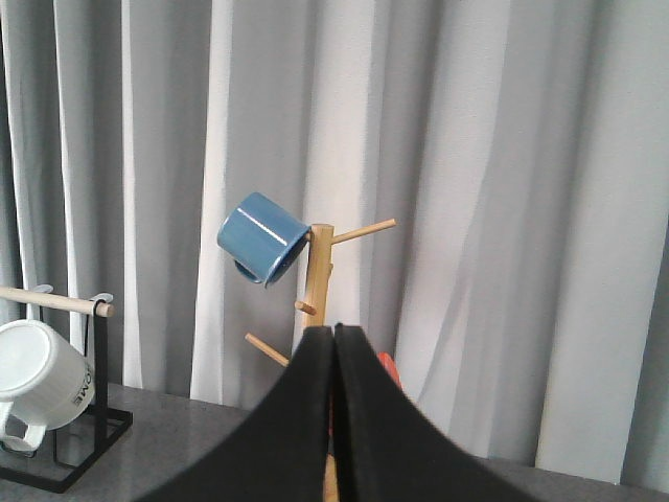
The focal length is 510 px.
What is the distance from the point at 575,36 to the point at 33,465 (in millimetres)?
727

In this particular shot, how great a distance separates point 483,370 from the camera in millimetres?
620

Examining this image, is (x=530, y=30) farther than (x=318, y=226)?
Yes

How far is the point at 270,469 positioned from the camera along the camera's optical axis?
0.062 metres

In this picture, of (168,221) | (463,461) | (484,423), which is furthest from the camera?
(168,221)

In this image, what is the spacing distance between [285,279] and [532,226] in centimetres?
31.2

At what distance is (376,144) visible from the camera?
0.602 m

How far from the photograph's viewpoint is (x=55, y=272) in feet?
2.469

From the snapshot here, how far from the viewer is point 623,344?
1.859 ft

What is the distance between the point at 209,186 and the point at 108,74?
0.207 m

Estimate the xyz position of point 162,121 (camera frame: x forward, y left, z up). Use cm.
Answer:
(66.2, 21.6, 15.0)

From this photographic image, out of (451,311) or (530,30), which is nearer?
(530,30)

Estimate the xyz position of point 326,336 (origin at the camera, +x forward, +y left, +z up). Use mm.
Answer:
(105, 1, -20)

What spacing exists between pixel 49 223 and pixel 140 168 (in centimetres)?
18.8

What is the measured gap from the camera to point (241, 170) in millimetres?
626

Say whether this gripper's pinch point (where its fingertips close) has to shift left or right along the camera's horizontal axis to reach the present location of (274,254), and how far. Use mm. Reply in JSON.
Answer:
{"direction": "left", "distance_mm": 55}

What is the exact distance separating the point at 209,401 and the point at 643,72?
64.1 cm

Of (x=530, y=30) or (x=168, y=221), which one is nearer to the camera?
(x=530, y=30)

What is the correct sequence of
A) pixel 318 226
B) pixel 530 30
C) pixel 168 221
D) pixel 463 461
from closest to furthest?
pixel 463 461
pixel 318 226
pixel 530 30
pixel 168 221

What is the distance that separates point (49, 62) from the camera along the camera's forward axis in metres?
0.680

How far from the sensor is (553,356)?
1.999ft

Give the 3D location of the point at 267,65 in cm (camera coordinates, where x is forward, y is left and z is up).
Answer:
(60.8, 7.5, 20.4)

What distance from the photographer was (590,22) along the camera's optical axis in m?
0.545

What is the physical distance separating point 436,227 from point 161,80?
0.386 metres

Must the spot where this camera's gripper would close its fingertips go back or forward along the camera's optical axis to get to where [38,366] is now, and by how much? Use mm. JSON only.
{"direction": "forward", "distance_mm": 360}

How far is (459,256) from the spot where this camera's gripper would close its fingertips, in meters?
0.486

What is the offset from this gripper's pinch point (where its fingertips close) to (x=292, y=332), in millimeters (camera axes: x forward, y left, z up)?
(584, 56, -95)
